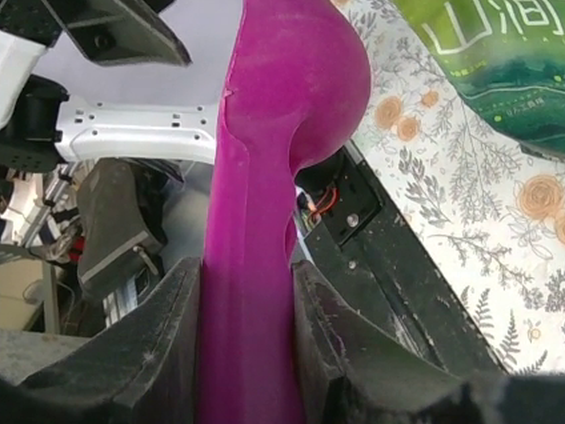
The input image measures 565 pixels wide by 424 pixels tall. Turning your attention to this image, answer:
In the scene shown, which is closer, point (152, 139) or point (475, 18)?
point (475, 18)

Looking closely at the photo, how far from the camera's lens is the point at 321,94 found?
0.17m

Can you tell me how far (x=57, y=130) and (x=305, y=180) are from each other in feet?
0.96

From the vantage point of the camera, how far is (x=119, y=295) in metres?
1.06

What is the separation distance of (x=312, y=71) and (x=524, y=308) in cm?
39.8

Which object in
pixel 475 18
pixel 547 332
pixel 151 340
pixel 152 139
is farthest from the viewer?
pixel 152 139

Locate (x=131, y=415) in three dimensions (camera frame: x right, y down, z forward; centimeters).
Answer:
(-1.5, 2.0, 5.7)

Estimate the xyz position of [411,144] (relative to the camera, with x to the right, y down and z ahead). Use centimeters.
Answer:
(13.9, -7.4, 63.2)

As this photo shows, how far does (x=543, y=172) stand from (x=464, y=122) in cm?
10.4

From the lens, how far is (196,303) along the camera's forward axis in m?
0.12

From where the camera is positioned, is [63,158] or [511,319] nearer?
[511,319]

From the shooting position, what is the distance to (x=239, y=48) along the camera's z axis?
0.553 ft

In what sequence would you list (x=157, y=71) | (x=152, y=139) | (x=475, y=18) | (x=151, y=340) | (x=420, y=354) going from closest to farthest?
(x=151, y=340)
(x=475, y=18)
(x=420, y=354)
(x=152, y=139)
(x=157, y=71)

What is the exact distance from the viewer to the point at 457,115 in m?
0.60

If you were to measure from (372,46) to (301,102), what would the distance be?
1.940 ft

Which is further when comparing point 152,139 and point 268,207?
point 152,139

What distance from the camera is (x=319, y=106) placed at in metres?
0.17

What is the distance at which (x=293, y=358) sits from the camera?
0.12 metres

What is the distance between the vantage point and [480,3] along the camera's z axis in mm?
369

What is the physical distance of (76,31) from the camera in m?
0.27

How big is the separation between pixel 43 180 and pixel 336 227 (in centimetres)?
106.5

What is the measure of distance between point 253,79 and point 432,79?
51.2cm

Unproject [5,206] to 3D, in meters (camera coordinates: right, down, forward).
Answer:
(-0.760, -0.017, 1.539)
